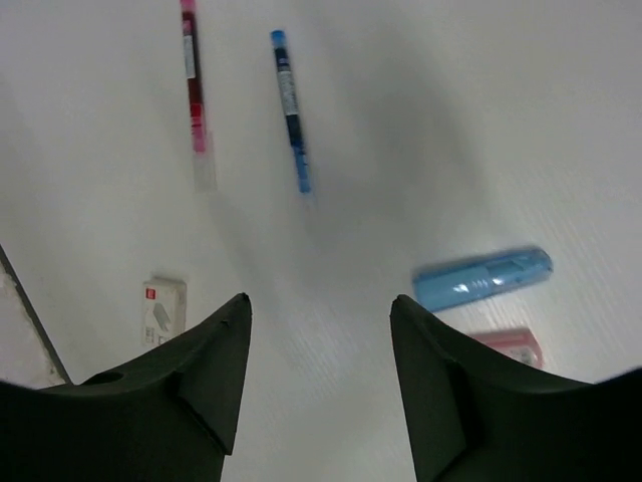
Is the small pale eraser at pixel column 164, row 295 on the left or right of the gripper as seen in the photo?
left
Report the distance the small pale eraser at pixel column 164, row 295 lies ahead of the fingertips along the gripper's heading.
The small pale eraser at pixel column 164, row 295: 0.094 m.
